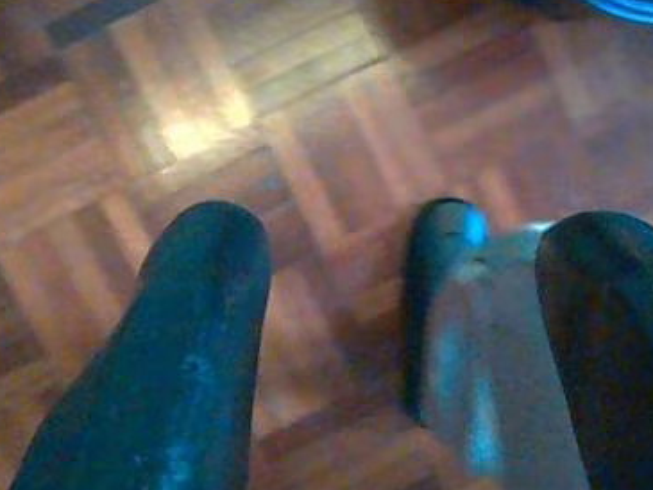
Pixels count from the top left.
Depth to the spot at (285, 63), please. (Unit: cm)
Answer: 61.7 cm
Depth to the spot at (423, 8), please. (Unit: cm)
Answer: 61.2 cm
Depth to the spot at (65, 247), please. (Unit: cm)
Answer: 63.6 cm
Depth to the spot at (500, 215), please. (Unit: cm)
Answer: 64.0 cm
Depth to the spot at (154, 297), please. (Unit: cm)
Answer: 7.5 cm
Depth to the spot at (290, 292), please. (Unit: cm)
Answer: 64.5 cm
